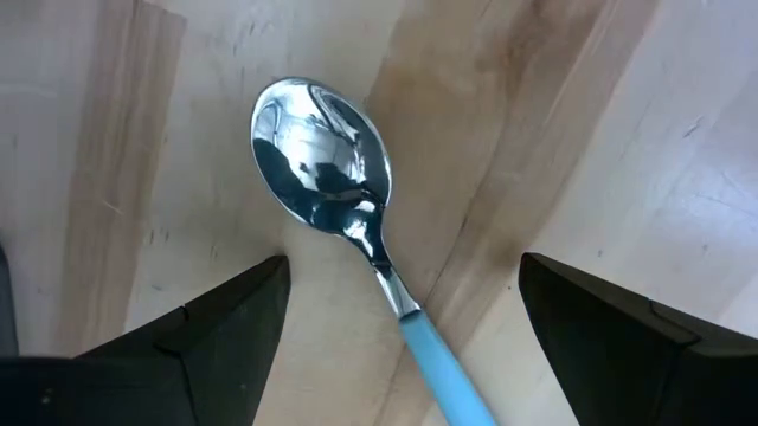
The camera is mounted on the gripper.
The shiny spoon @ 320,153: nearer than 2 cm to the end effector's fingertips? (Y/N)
N
